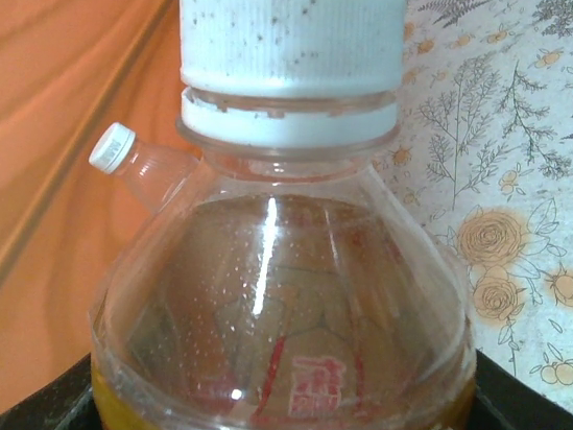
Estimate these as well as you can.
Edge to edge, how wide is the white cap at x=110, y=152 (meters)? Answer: Close to 0.025 m.
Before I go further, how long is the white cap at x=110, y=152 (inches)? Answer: That's around 1.5 in.
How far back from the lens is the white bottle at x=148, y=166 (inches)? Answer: It's roughly 12.9 in from the lens.
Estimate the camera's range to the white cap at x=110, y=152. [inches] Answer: Roughly 12.2 in.
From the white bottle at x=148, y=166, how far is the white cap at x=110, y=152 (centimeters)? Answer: My estimate is 3.2 cm.
